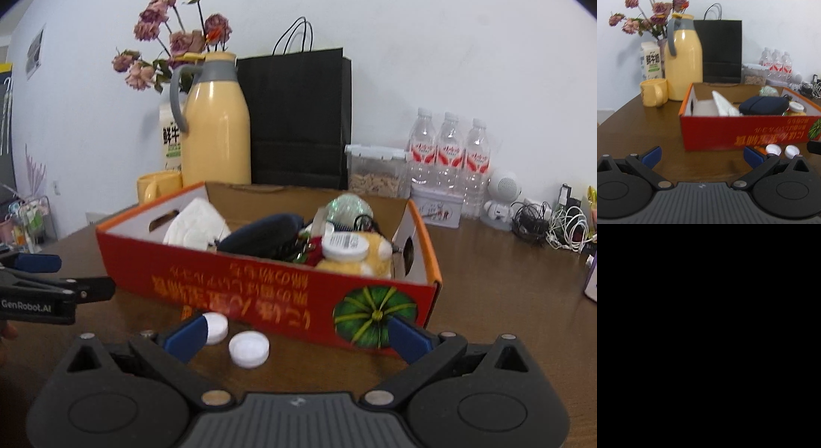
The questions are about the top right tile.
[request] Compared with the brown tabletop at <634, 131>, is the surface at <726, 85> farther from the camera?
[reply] yes
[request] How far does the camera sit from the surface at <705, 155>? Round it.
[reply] 21 centimeters
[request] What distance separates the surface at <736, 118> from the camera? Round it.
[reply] 18 centimeters
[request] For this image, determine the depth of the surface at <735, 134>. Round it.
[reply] 20 centimeters
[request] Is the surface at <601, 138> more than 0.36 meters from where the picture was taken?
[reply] no
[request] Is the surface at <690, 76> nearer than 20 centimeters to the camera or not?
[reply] no
